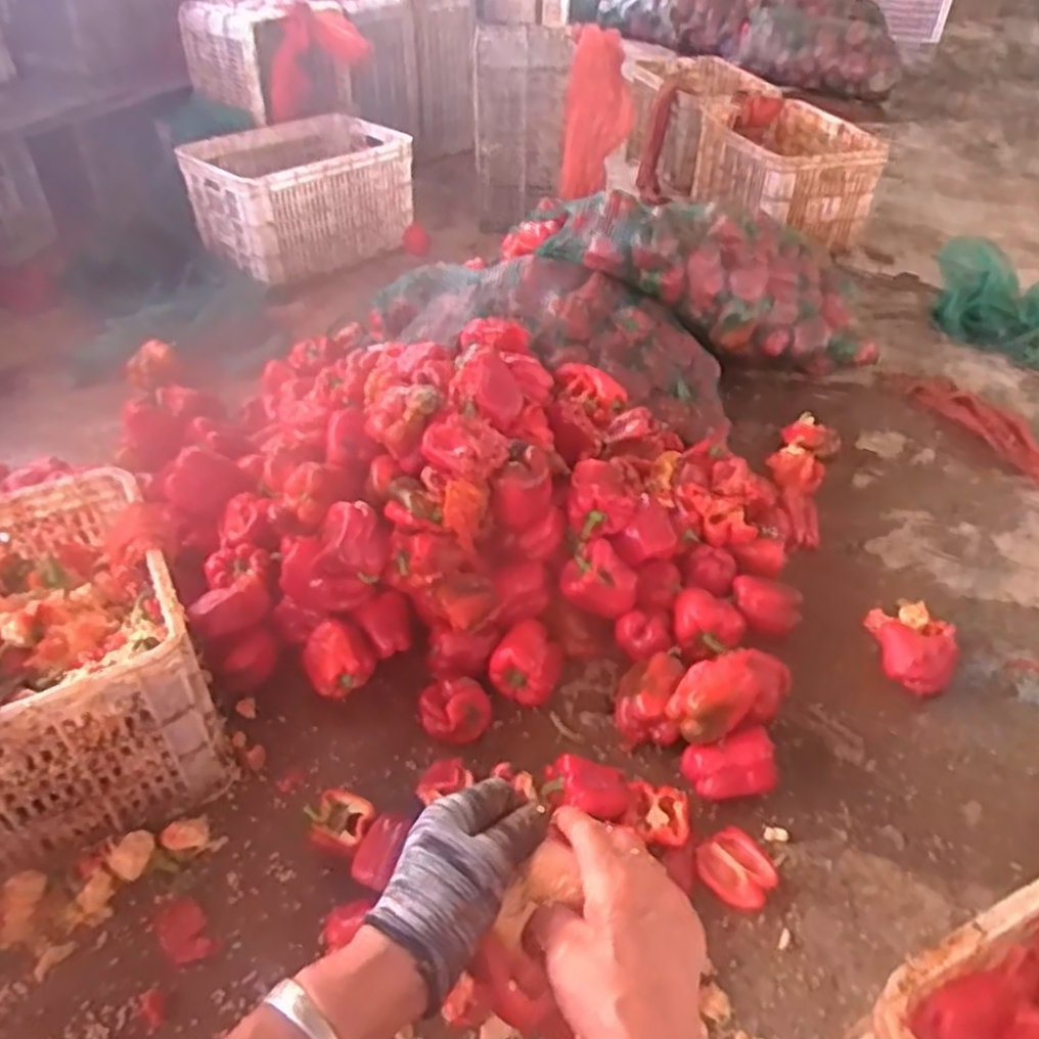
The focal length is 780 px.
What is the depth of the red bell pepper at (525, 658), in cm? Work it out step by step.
Edge pixels: (527, 619), (527, 707)
Real size ≈ 12.2 cm
Apparent size = 707 - 619 = 88 px
Depth = focal length · real size / apparent size = 780 · 12.2 / 88 = 108.1 cm
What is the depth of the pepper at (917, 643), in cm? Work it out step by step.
Edge pixels: (920, 601), (921, 697)
Real size ≈ 14.2 cm
Apparent size = √((921 - 920)² + (697 - 601)²) = 96 px
Depth = focal length · real size / apparent size = 780 · 14.2 / 96 = 115.4 cm
